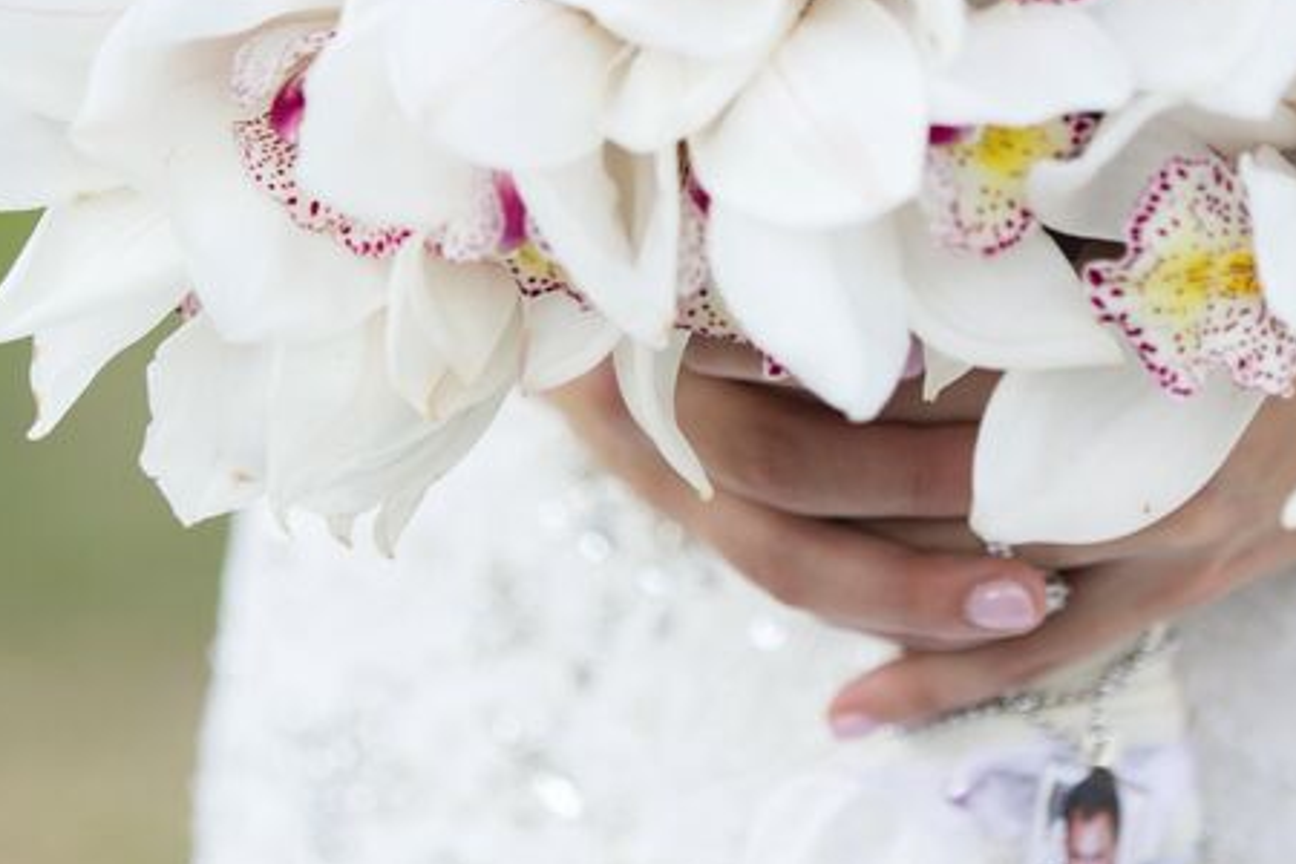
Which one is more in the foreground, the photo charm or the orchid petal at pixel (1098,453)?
orchid petal
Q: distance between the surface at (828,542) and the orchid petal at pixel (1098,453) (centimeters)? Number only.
12.9
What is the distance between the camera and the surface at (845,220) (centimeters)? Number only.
72.8
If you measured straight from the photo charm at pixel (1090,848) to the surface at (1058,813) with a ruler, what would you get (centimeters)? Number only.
0.9
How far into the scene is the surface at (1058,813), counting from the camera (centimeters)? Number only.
93.1
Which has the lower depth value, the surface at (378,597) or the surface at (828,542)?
surface at (828,542)
